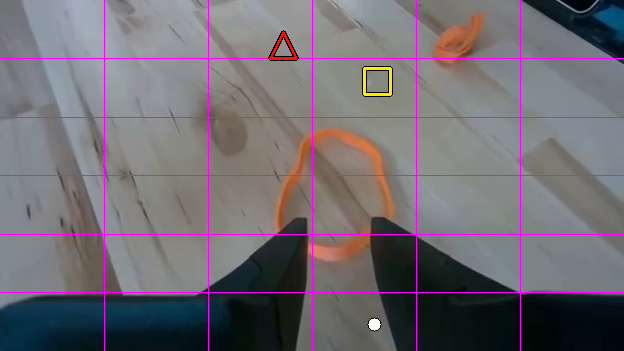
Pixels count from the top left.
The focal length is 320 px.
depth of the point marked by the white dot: 11.6cm
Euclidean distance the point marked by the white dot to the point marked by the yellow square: 12.9cm
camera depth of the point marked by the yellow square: 18.2cm
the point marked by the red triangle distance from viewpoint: 19.2cm
